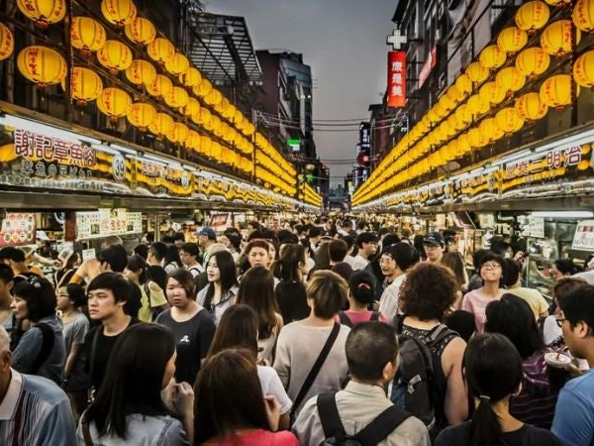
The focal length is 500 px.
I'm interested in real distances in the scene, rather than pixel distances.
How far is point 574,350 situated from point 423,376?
1.09 metres

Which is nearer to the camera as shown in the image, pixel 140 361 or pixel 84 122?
pixel 140 361

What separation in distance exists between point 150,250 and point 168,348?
739cm

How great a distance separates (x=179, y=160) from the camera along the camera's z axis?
1560cm

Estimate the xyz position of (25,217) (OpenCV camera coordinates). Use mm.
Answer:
(-6572, -131, 12511)

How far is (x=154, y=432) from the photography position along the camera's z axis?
9.25 ft

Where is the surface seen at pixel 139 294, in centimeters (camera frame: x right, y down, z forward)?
(-188, 86, 606)

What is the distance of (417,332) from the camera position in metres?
3.97

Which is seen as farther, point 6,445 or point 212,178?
point 212,178

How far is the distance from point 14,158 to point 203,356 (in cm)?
499

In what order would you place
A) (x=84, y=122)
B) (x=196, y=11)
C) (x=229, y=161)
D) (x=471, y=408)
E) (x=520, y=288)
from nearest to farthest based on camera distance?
1. (x=471, y=408)
2. (x=520, y=288)
3. (x=84, y=122)
4. (x=229, y=161)
5. (x=196, y=11)

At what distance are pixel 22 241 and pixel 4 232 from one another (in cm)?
65

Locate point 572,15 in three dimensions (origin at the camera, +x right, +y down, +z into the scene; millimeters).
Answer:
(4752, -3577, 8265)

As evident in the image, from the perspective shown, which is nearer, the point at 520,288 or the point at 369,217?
the point at 520,288

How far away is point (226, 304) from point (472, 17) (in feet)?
72.6

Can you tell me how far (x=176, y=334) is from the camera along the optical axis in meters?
5.08

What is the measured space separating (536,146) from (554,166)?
77 cm

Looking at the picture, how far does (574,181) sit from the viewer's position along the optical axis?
8851 mm

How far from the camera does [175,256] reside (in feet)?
33.7

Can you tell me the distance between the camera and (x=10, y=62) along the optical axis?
13.1 metres

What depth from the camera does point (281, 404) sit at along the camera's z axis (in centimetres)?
356

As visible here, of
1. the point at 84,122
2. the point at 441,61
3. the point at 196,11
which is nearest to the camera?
the point at 84,122

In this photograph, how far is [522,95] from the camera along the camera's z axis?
10366 mm
